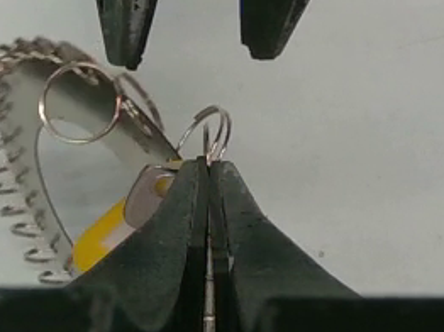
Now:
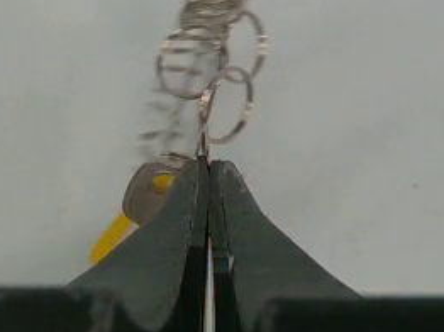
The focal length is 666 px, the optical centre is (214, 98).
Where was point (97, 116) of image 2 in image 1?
[337, 77]
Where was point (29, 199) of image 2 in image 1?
[279, 121]
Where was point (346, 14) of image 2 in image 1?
out of view
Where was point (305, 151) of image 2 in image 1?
out of view
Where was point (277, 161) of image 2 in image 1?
out of view
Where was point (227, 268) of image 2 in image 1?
on the gripper
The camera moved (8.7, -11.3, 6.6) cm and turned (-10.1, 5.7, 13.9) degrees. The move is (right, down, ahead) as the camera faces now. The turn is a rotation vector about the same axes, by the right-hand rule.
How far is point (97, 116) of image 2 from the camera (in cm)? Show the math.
In image 1: (337, 77)
Lens distortion: small
With the camera's turn undone = (337, 77) rotated by (10.1, -5.7, -13.9) degrees = (249, -62)
Shift in y = -62 - 116 = -178 px
Pixels from centre = -62 - 98 = -160 px
Depth = (focal length × move down - pixels from centre × move ahead) / shift = (666 × (-11.3) - (-160) × 6.6) / (-178) = (-7525.8 - (-1056)) / (-178) = -6469.8 / (-178) = 36.3 cm
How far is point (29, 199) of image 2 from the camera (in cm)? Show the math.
In image 1: (279, 121)
Lens distortion: small
With the camera's turn undone = (279, 121) rotated by (10.1, -5.7, -13.9) degrees = (203, -4)
Shift in y = -4 - 199 = -203 px
Pixels from centre = -4 - 98 = -102 px
Depth = (focal length × move down - pixels from centre × move ahead) / shift = (666 × (-11.3) - (-102) × 6.6) / (-203) = (-7525.8 - (-673.2)) / (-203) = -6852.6 / (-203) = 33.8 cm
